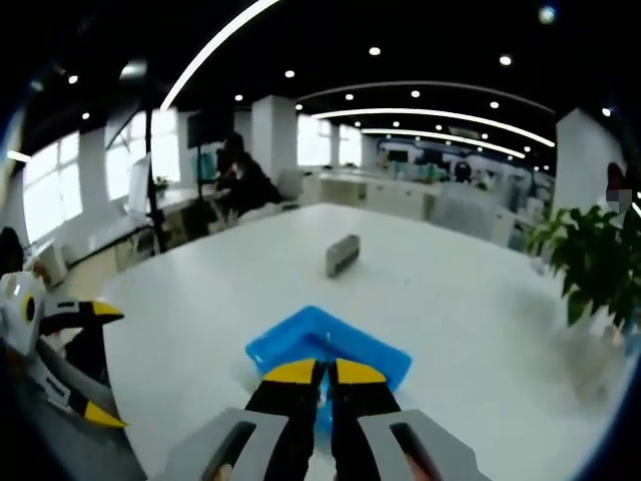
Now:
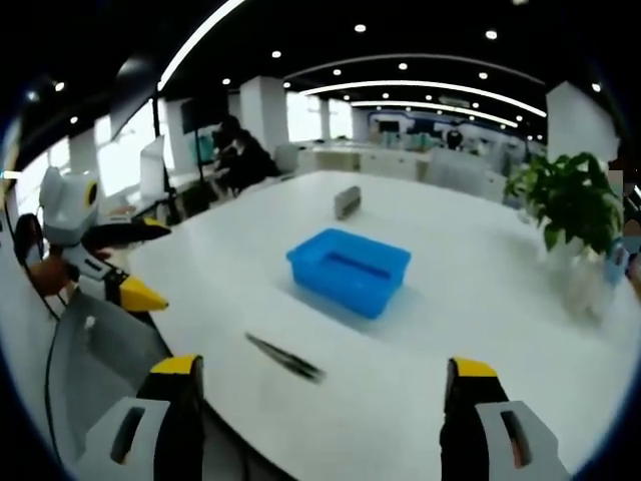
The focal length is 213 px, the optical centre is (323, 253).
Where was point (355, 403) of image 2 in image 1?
out of view
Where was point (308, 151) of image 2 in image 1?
[315, 177]
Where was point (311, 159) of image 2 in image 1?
[317, 186]
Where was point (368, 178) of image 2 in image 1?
[371, 215]
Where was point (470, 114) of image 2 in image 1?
[478, 145]
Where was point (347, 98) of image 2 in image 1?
[357, 125]
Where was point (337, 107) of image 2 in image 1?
[347, 133]
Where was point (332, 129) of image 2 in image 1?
[340, 156]
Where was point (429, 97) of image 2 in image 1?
[439, 127]
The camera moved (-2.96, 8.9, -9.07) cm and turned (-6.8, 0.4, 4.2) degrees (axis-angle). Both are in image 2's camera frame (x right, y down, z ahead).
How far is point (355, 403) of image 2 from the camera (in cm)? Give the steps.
Match in image 1: out of view, so can't triangulate
Estimated depth ≈ 18.5 cm
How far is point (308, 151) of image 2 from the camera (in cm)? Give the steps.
Match in image 1: (315, 177)
Lens distortion: too large to triangulate
Estimated depth ≈ 294.6 cm
